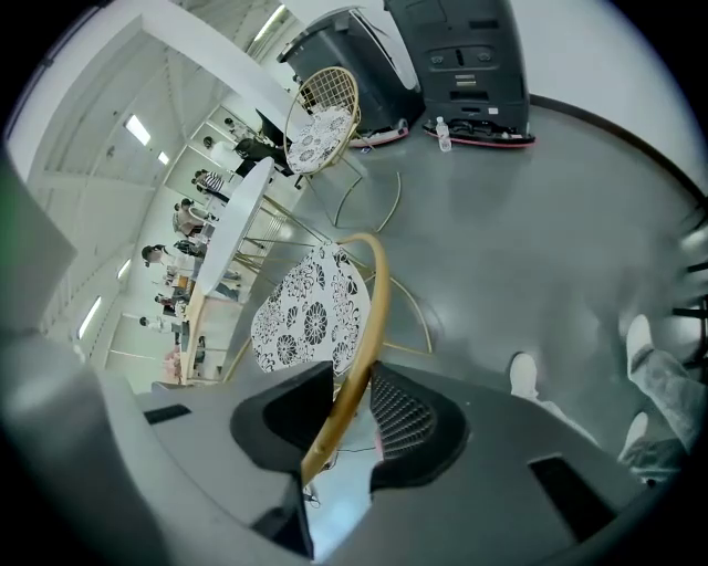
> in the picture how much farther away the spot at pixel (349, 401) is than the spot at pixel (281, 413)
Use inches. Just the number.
1.3
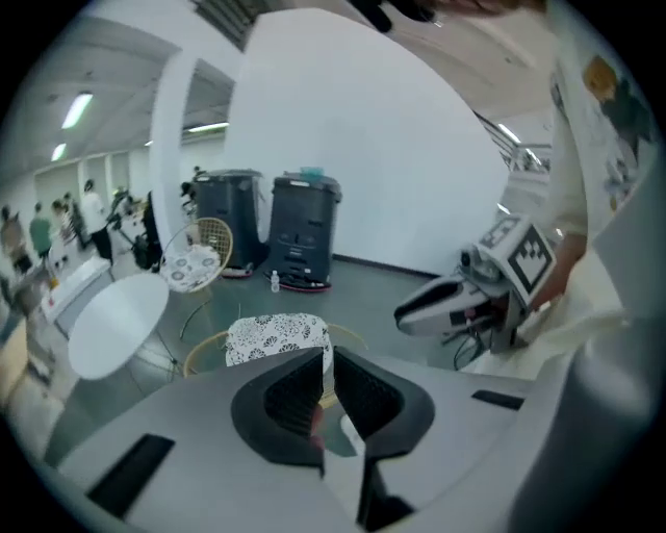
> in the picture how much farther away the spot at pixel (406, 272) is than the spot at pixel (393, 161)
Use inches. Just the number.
23.1
